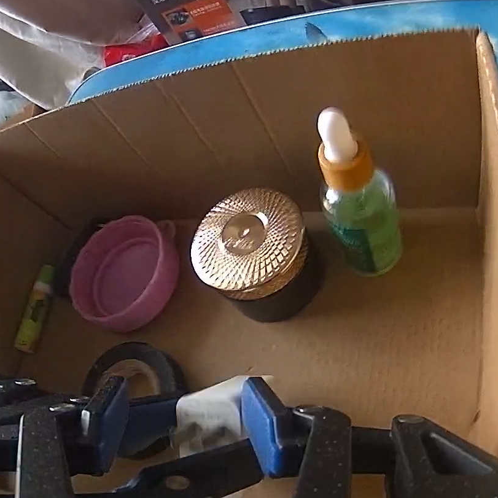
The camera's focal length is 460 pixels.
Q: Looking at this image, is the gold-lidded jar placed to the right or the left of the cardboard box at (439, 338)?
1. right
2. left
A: 2
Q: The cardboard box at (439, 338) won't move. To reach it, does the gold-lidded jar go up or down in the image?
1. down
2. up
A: 1
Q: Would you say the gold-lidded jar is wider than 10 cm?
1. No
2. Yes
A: 1
